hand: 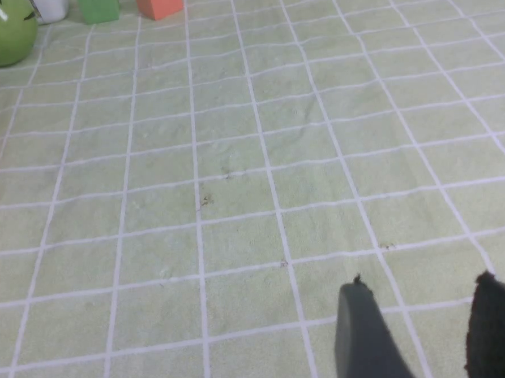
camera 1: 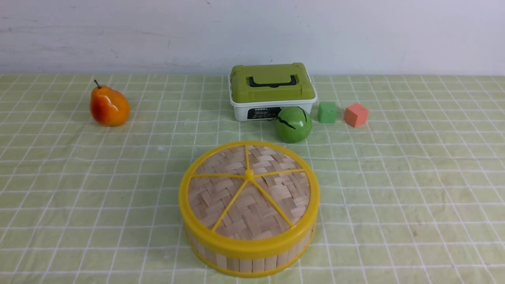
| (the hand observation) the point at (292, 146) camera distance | 0.353 meters |
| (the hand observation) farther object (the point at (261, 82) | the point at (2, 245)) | The point at (261, 82) |
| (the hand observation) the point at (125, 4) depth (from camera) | 0.558 meters |
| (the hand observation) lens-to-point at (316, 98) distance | 0.388 meters |
